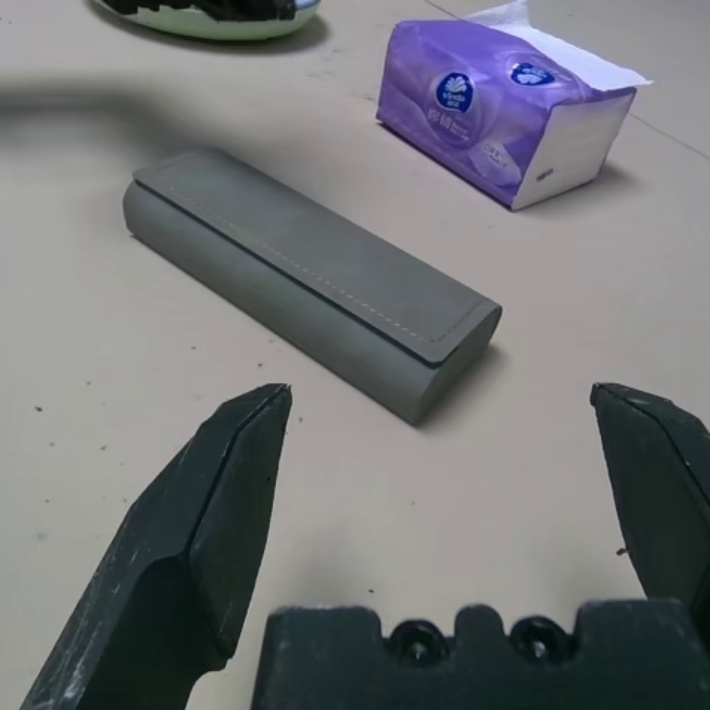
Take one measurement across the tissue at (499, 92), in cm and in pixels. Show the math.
Physical size ≈ 14.7 cm
Endpoints: (397, 27), (603, 159)
Size in the image = √((603 - 397)² + (159 - 27)²) = 245 px
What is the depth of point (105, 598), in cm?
7.1
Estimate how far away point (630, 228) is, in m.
0.35
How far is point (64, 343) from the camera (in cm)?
20.1
